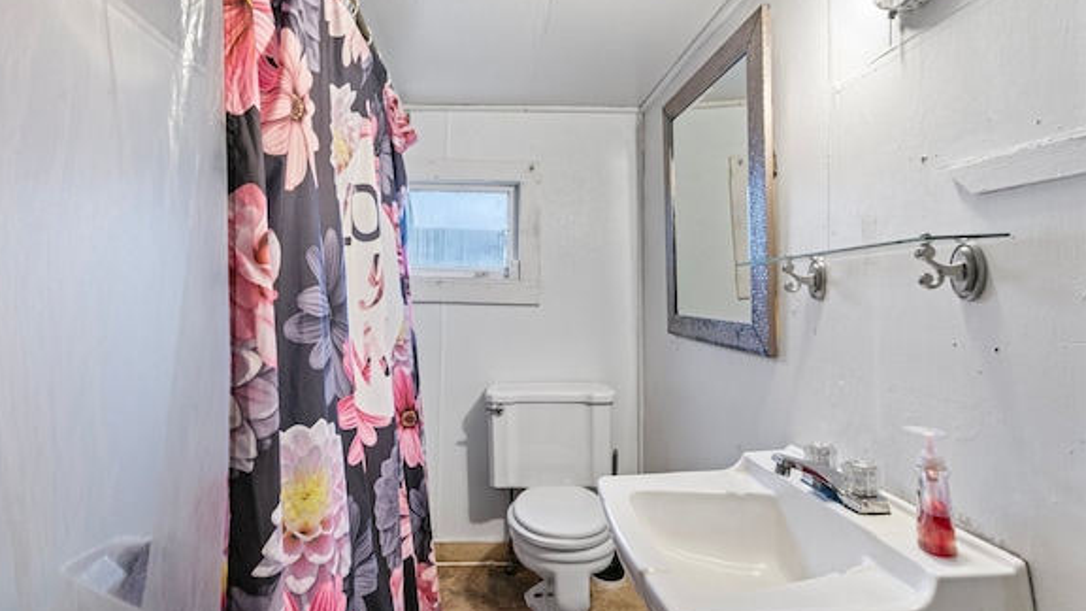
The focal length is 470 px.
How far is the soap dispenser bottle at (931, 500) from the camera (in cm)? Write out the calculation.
Edge pixels: (924, 426), (939, 558)
Real size ≈ 19.4 cm
Apparent size = √((939 - 924)² + (558 - 426)²) = 133 px
Distance from the camera = focal length × real size / apparent size = 470 × 19.4 / 133 = 68.6 cm
